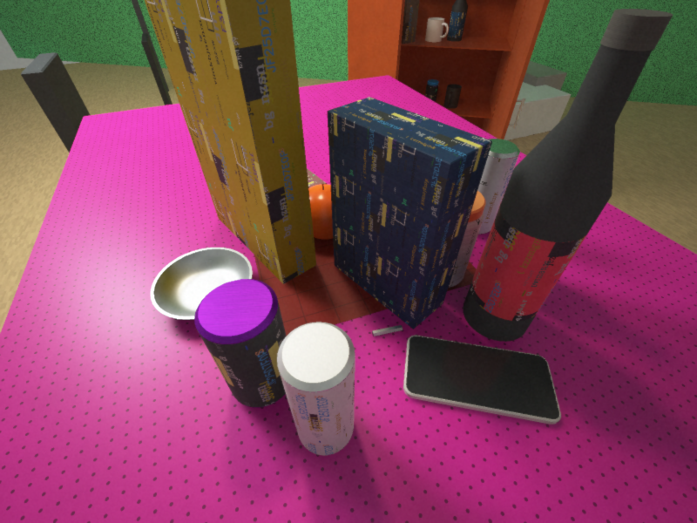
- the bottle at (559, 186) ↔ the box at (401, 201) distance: 124 millimetres
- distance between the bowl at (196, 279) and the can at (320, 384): 310 millimetres
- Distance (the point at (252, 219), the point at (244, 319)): 193 millimetres
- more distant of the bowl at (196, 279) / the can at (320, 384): the bowl
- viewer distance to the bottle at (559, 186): 256 millimetres
